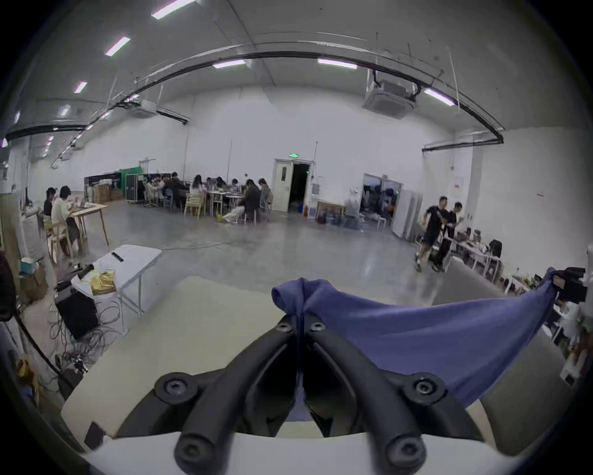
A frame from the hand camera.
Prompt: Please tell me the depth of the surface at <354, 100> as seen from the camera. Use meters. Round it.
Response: about 5.24 m

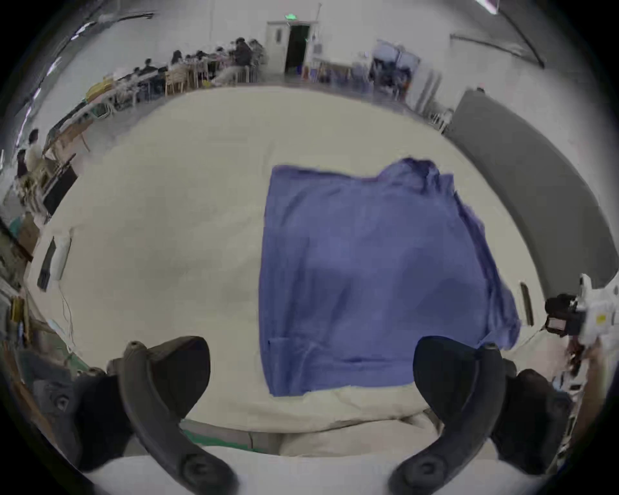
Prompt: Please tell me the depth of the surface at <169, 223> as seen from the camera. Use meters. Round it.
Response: about 0.25 m

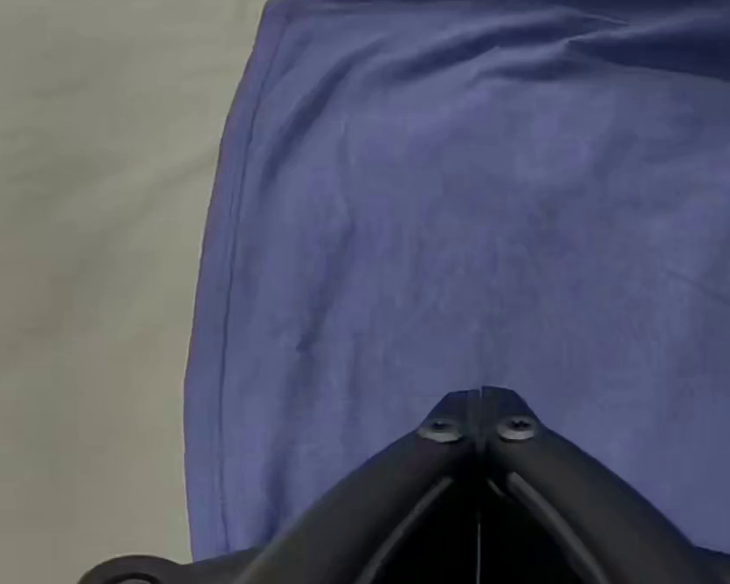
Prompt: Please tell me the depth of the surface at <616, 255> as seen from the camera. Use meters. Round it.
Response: about 0.18 m

